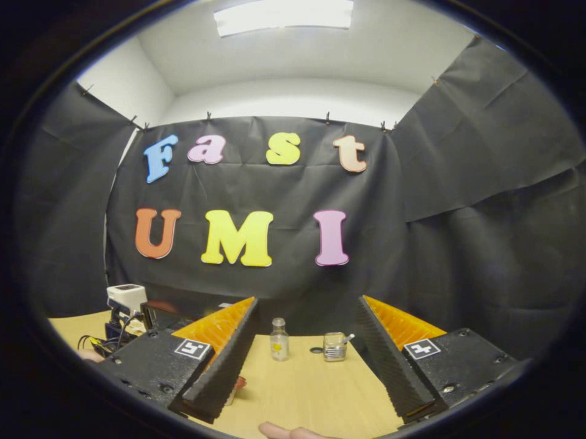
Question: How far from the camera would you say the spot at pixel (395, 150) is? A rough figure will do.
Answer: The camera is 113 cm from the spot at pixel (395, 150).

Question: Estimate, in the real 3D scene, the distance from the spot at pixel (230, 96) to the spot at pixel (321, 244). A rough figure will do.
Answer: About 195 cm, straight-line.

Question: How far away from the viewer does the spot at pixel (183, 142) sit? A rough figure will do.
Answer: Roughly 102 cm.

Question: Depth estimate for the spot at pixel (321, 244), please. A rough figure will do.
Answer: Around 97 cm.

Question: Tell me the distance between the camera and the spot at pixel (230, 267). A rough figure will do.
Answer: Maybe 90 cm.

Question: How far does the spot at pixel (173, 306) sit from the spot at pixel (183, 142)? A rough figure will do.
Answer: I'd say 108 cm.

